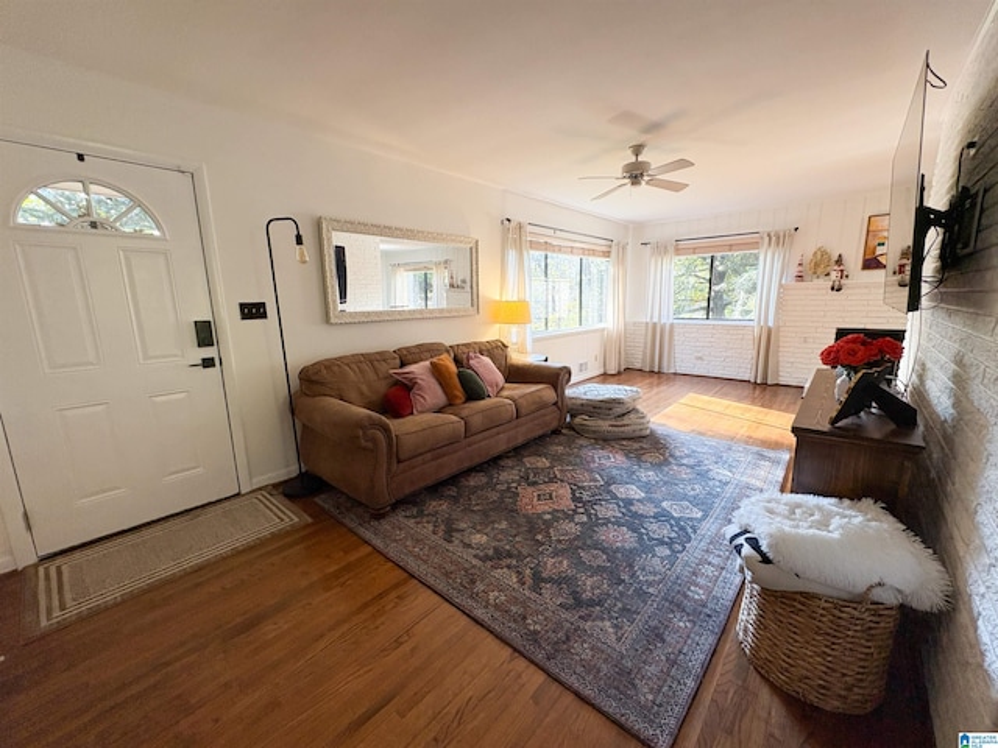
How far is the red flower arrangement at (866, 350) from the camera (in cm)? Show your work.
Edge pixels: (822, 349), (901, 357)
Physical size ≈ 37.2 cm
Size in pixels = sqrt((901 - 822)^2 + (357 - 349)^2) = 79 px
Focal length ≈ 410 px
Distance from the camera = focal length * physical size / size in pixels = 410 * 37.2 / 79 = 193.1 cm
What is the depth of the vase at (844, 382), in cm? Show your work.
Edge pixels: (842, 366), (840, 403)
Physical size ≈ 19.3 cm
Size in pixels = sqrt((842 - 840)^2 + (403 - 366)^2) = 37 px
Distance from the camera = focal length * physical size / size in pixels = 410 * 19.3 / 37 = 213.9 cm
